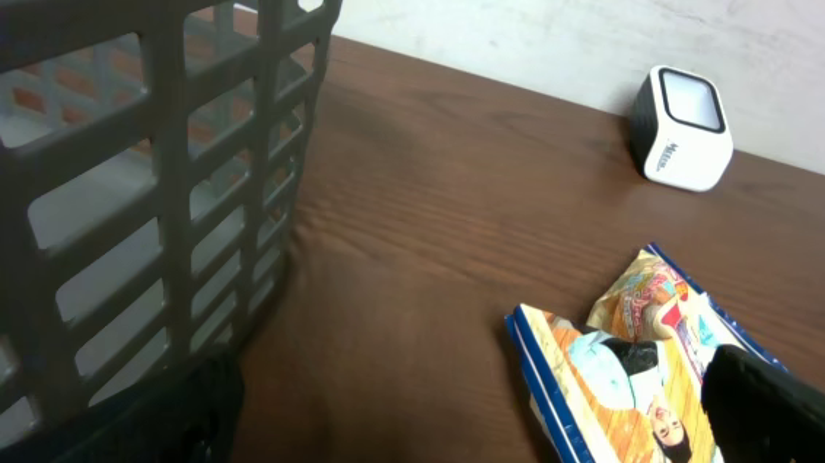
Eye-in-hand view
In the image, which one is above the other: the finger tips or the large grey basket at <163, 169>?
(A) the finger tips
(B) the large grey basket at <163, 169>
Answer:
(B)
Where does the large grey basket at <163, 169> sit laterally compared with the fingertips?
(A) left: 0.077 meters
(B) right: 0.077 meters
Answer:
(A)
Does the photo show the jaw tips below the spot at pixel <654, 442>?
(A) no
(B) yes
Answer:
(A)
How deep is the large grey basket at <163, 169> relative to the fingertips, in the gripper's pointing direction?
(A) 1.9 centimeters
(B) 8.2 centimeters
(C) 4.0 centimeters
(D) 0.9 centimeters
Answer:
(C)
